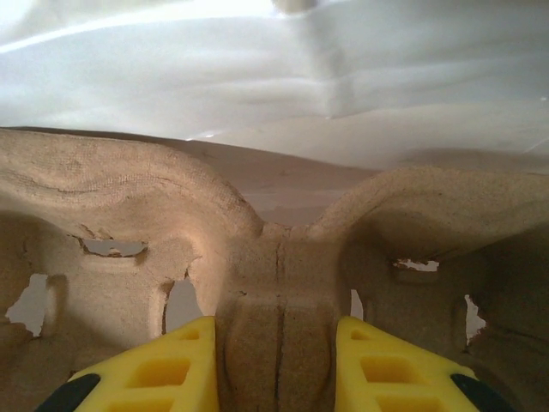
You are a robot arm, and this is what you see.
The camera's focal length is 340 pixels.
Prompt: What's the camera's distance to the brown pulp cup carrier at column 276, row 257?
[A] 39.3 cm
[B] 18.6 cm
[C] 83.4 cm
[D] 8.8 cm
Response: [D]

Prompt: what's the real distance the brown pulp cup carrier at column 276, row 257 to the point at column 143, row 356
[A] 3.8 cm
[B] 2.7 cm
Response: [A]

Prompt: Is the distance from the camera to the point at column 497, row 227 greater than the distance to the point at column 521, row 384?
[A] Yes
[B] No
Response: [B]

